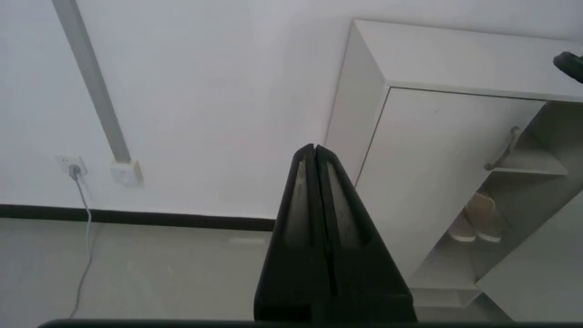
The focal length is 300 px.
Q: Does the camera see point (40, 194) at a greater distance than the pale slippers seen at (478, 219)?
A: yes
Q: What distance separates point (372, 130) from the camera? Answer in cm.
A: The camera is 51.3 centimeters from point (372, 130).
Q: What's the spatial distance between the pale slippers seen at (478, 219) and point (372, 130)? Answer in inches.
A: Looks like 24.8 inches.
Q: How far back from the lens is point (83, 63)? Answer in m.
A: Approximately 0.744 meters.
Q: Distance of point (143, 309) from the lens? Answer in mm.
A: Estimated at 1003 millimeters.
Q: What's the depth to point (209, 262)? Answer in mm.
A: Estimated at 1137 millimeters.
